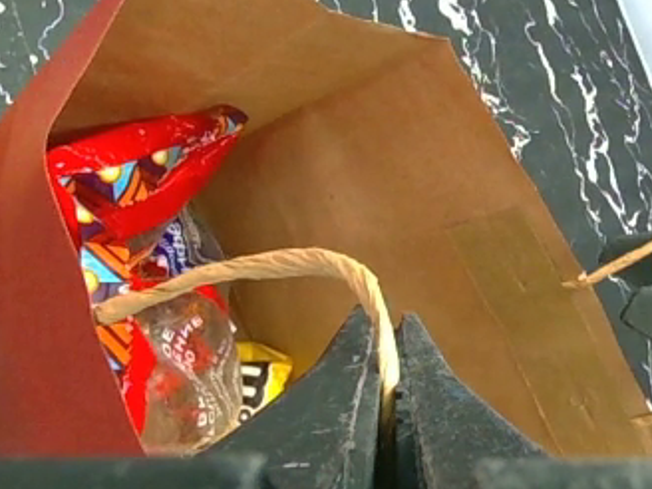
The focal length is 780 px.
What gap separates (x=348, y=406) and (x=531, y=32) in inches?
26.46

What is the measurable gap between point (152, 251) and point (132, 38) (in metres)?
0.109

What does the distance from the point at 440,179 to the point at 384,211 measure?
0.033 m

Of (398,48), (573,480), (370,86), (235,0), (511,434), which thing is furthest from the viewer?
(370,86)

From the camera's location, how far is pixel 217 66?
296mm

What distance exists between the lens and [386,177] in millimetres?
326

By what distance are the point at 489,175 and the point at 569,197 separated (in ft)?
1.339

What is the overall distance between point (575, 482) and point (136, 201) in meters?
0.304

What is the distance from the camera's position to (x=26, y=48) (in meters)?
0.476

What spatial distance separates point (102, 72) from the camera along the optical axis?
0.942ft

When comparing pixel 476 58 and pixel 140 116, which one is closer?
pixel 140 116

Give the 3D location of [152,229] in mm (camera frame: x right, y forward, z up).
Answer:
(-74, 342, 7)

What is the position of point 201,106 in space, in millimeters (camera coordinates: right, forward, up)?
(-51, 329, 58)

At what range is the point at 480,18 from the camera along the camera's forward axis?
2.209ft

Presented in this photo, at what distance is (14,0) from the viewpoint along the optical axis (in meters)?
0.480

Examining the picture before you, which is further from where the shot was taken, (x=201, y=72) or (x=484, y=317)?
(x=484, y=317)

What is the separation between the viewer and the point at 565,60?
0.716 meters

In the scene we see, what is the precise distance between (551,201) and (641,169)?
0.137 meters

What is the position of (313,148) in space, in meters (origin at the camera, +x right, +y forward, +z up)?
(-0.005, 0.347, 0.043)

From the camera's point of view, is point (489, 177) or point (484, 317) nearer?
point (489, 177)

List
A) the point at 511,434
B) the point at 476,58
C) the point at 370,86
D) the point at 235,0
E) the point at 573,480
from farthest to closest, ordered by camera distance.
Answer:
the point at 476,58, the point at 370,86, the point at 235,0, the point at 511,434, the point at 573,480

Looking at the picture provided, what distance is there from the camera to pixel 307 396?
99 mm

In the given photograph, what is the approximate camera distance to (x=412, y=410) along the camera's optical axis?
9.2 cm
